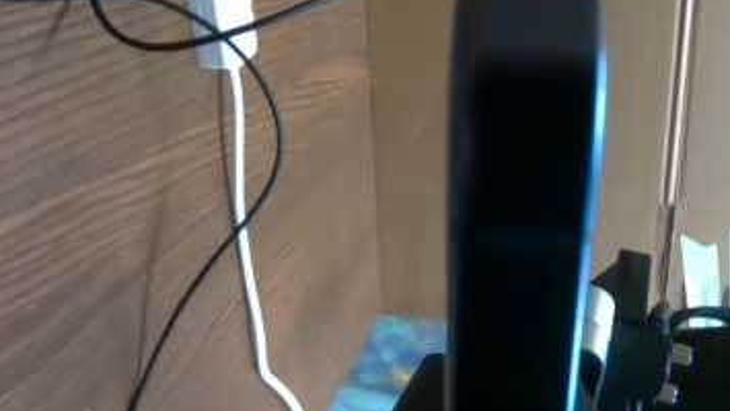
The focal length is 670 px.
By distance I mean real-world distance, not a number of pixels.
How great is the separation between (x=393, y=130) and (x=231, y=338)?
1.487 feet

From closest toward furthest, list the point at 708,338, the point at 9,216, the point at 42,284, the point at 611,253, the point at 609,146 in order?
the point at 708,338
the point at 9,216
the point at 42,284
the point at 609,146
the point at 611,253

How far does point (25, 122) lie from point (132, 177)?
9.7 centimetres

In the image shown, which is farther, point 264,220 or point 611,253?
point 611,253

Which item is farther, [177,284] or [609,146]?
[609,146]

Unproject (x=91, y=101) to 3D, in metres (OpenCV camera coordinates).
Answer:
(-0.164, -0.065, 0.437)

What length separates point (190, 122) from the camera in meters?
0.539

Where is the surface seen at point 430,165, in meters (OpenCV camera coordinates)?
(0.100, -0.060, 0.987)

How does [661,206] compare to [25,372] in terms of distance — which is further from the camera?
[661,206]

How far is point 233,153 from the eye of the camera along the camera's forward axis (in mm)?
604

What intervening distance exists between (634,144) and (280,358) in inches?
21.16

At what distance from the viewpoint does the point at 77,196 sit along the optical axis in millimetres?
433

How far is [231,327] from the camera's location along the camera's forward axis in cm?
62.3

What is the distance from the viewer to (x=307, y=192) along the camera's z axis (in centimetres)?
77.4

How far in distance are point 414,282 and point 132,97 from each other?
668 millimetres

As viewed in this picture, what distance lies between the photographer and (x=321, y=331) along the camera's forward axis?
84.3 centimetres

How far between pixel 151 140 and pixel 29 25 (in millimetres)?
124

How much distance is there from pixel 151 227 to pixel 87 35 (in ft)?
0.460

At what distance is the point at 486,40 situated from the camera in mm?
48

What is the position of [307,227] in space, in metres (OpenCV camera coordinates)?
(-0.061, 0.023, 0.781)

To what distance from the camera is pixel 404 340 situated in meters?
1.115

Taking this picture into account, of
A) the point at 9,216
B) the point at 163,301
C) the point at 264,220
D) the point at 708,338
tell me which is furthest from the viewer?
the point at 264,220

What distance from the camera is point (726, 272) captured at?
2.983 feet
